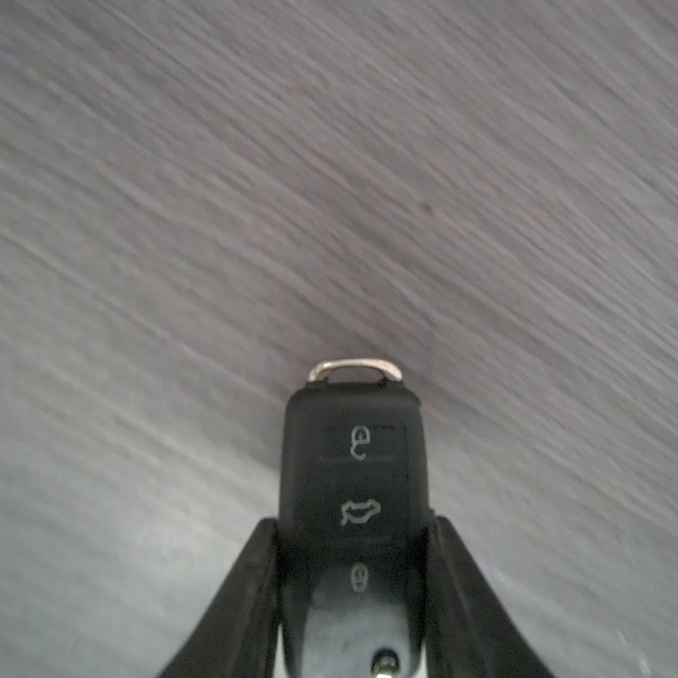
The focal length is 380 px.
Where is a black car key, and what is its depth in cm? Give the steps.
Pixel: (354, 516)
Edges: (278, 518), (430, 518)
Size in pixels = 430 - 278 = 152 px
Actual size ~ 3.3 cm
Depth = focal length * actual size / size in pixels = 380 * 3.3 / 152 = 8.2 cm
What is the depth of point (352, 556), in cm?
7.8
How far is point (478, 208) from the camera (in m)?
0.109
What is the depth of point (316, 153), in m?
0.104
